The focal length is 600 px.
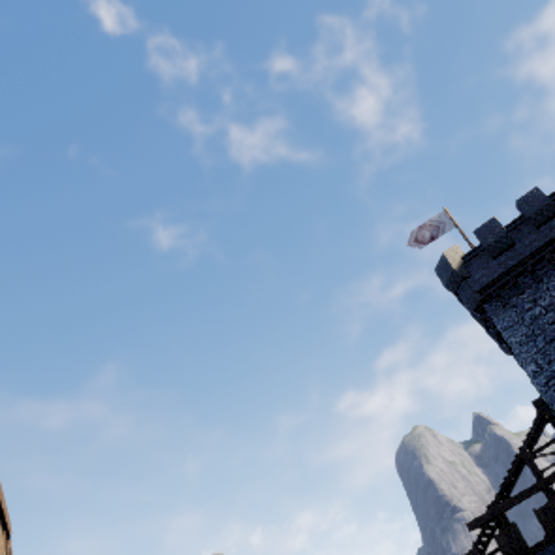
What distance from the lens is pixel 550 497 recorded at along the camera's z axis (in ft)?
83.8

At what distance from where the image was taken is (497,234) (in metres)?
27.9

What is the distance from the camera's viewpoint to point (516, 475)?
93.0 feet

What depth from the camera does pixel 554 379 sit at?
80.8ft

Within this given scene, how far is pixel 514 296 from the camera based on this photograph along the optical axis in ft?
89.1

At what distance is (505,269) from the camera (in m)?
27.4

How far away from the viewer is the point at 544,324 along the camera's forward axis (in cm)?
2577

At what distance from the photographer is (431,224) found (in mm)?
32929

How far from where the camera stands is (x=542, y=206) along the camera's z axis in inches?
1064
